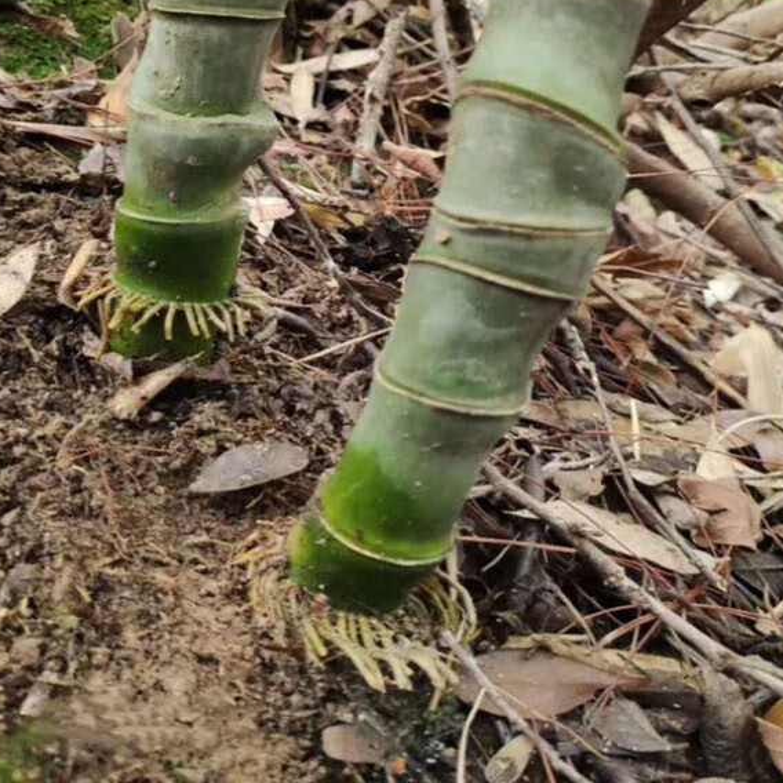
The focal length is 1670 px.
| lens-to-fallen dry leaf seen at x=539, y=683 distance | 528 mm. |
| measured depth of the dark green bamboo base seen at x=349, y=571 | 506 mm. |
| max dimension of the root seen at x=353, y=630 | 71 mm. |
